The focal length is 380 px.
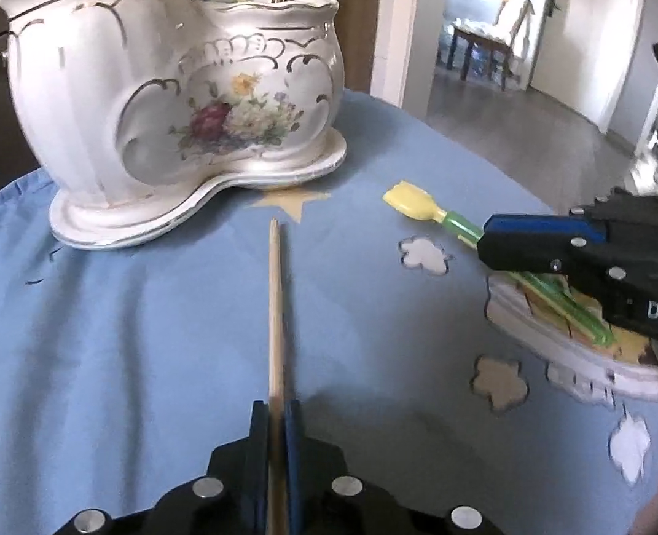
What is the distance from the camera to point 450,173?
274 mm

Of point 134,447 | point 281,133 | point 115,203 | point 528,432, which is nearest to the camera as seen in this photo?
point 134,447

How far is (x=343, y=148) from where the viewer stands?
235 mm

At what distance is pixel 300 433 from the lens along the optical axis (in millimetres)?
97

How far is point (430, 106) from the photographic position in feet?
6.38

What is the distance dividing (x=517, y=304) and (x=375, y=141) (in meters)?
0.17

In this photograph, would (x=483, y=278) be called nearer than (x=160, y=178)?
No

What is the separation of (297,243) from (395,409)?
0.329 feet

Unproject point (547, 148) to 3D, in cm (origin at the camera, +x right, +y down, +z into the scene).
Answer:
(128.1, -72.7, 186.8)

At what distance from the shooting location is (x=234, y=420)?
4.93 inches

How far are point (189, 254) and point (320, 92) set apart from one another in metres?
0.11

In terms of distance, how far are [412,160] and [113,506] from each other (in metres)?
0.28

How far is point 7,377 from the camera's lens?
113 millimetres

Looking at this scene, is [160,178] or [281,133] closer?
[160,178]

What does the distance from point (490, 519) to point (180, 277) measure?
0.560 ft

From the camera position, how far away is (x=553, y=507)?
11.1 centimetres

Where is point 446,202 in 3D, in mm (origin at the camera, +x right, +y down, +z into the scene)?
(80, -45, 245)

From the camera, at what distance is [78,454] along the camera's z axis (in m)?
0.10

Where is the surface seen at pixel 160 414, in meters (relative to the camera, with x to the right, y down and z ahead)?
(-0.062, 0.053, 0.122)

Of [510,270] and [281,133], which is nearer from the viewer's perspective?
[510,270]

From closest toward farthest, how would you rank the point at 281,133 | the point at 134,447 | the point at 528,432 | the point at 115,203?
the point at 134,447 → the point at 528,432 → the point at 115,203 → the point at 281,133

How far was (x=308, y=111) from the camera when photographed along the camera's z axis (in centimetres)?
18.3

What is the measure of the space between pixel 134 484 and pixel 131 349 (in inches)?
2.28
